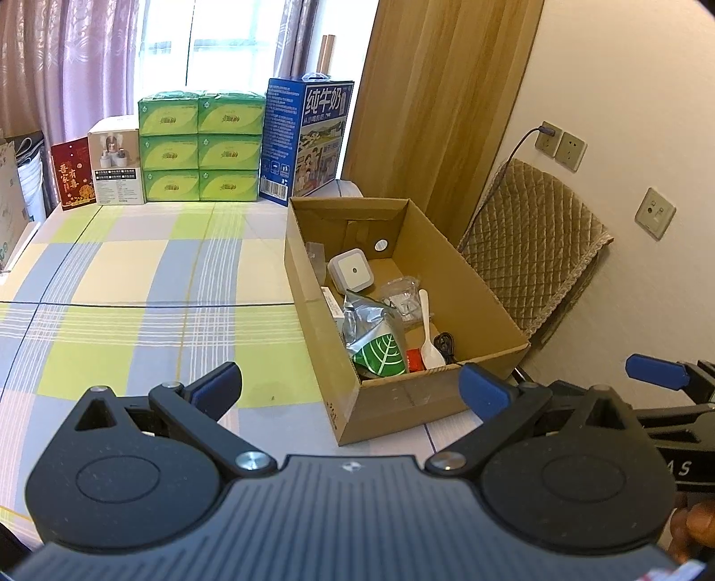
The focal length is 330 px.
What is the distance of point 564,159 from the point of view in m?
0.711

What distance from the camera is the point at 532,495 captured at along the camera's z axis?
4.5 centimetres

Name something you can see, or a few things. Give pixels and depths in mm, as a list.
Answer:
- smooth checked cloth (133, 286): 459 mm

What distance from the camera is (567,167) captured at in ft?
2.321

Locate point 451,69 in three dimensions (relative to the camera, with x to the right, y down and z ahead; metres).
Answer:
(0.265, -0.576, 0.728)

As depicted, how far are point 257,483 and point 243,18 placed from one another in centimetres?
184.3

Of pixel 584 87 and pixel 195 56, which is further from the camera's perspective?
pixel 195 56

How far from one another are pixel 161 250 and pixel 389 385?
0.480 meters

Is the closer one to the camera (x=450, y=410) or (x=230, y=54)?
(x=450, y=410)

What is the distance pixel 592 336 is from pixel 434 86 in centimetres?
76.6

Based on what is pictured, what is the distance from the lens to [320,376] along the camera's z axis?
1.265ft

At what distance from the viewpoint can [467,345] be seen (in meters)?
0.447

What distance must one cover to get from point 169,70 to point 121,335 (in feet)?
5.062

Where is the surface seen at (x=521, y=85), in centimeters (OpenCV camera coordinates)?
(52.1, -61.1, 79.3)

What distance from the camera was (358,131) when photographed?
2.611 ft

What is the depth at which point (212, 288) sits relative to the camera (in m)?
0.495

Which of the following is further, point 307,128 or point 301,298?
point 307,128

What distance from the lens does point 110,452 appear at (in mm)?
51
